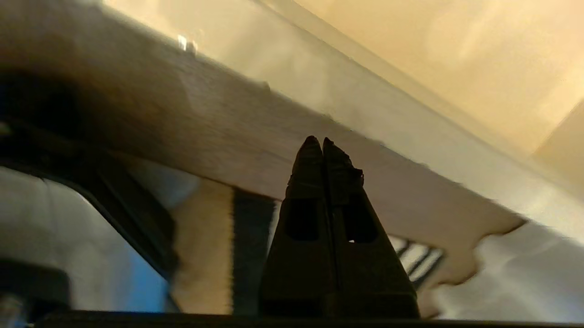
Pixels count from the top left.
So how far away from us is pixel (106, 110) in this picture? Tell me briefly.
About 449 millimeters.

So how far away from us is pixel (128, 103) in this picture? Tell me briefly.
About 452 millimeters.

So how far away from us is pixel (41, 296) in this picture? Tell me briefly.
About 290 millimeters.

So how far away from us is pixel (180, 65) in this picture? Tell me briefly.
About 447 millimeters.

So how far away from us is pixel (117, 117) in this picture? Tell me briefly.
About 457 millimeters.

